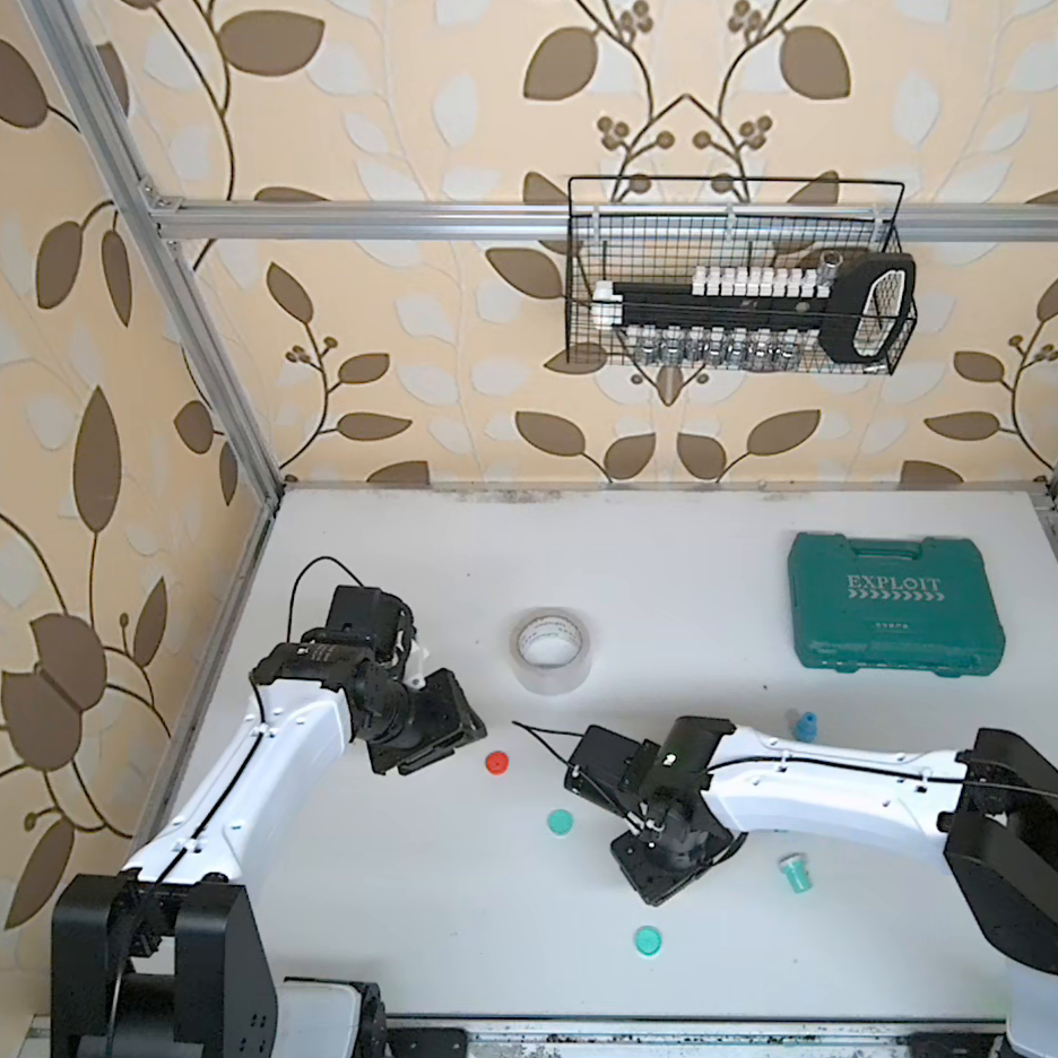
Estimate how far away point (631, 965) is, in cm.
82.9
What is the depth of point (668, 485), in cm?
126.0
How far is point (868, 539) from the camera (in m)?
1.114
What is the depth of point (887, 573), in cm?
105.6
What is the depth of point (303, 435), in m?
1.203
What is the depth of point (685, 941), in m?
0.833
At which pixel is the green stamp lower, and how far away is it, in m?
(795, 867), 0.868 m
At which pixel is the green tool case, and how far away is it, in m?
(855, 604), 1.043 m
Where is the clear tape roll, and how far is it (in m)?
(551, 649), 1.043 m
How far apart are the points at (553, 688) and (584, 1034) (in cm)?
38.1
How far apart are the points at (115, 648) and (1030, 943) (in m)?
0.907
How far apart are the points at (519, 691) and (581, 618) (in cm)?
12.1
